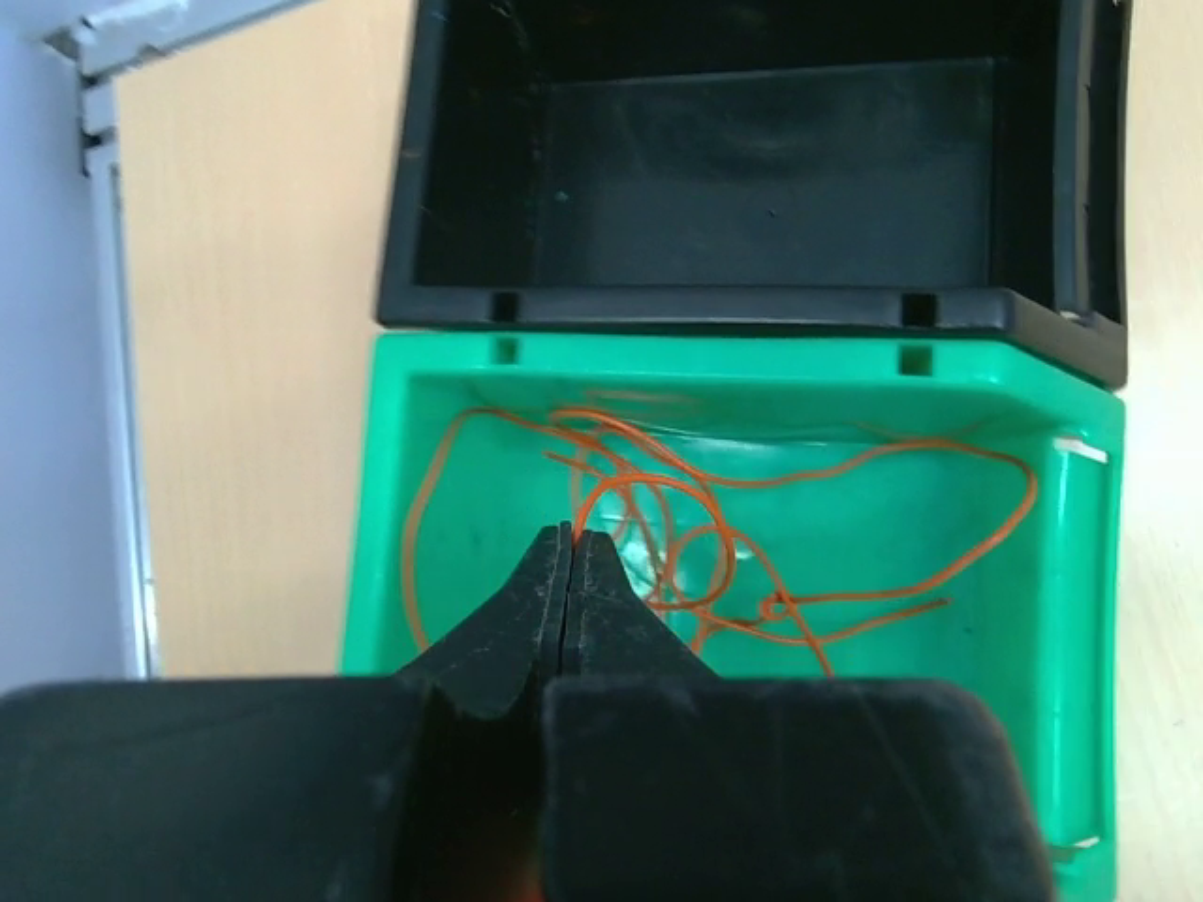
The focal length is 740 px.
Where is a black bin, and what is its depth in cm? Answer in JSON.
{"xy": [812, 168], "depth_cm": 23.3}
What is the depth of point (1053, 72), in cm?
18.2
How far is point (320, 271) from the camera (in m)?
0.28
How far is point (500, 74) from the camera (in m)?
0.22
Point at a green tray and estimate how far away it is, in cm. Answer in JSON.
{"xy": [1025, 634], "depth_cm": 17.5}
